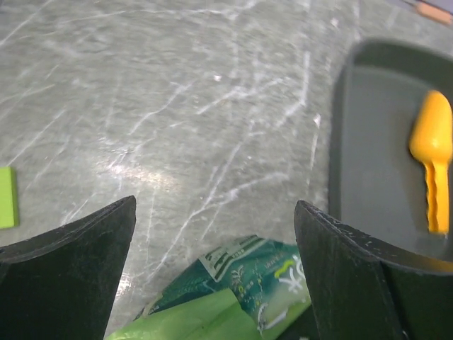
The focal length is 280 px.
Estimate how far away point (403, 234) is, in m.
0.449
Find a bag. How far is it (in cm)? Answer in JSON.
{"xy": [241, 297], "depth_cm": 26.4}
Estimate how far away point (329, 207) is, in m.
0.429
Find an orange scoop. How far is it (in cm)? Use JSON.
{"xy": [432, 138], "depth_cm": 43.3}
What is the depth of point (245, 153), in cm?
42.2
